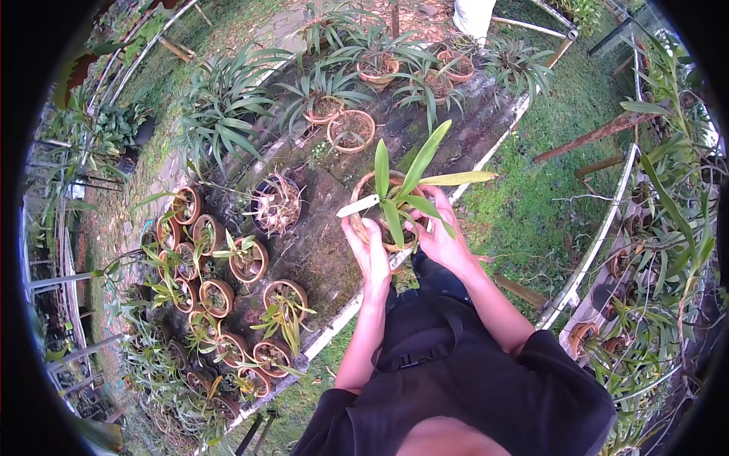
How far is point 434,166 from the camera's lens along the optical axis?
0.738 m

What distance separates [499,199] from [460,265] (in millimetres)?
1240

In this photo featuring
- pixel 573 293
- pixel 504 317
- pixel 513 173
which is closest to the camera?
pixel 504 317

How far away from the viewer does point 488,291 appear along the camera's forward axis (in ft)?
1.127

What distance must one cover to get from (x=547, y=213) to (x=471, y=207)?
62.9 cm

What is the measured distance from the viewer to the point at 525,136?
1.286 meters

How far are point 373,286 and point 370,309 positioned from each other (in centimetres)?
4.3

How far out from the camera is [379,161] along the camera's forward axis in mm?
288

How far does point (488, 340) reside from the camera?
328 millimetres

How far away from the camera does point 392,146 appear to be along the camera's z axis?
2.494ft

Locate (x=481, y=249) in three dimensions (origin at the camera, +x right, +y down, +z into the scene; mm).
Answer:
(661, 101, 1386)

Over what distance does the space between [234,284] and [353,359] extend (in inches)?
24.82

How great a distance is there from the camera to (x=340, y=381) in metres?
0.383

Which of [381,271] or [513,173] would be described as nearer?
[381,271]

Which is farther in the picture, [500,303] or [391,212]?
[500,303]

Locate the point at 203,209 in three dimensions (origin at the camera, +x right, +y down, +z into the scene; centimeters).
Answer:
(-70.5, -9.6, 74.9)

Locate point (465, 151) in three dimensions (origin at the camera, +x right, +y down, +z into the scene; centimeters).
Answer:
(30.7, -28.9, 74.6)

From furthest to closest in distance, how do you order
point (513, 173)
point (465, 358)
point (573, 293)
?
1. point (513, 173)
2. point (573, 293)
3. point (465, 358)

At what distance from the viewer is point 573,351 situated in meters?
0.661

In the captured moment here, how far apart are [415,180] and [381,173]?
0.174 feet

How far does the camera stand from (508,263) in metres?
1.372

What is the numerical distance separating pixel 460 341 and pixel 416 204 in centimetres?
22.2

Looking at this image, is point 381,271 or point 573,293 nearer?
point 381,271
